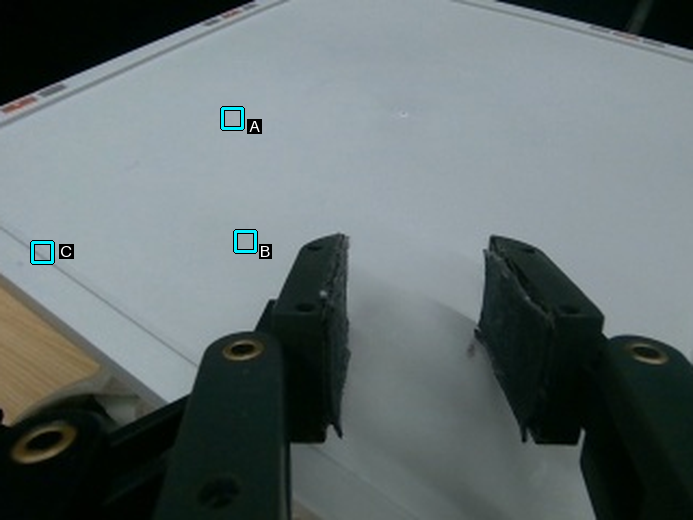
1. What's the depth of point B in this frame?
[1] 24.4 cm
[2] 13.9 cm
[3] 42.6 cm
[2]
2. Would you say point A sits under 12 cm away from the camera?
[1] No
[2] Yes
[1]
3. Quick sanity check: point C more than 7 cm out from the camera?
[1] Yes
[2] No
[1]
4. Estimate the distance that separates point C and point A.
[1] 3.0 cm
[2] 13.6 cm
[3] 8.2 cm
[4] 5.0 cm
[3]
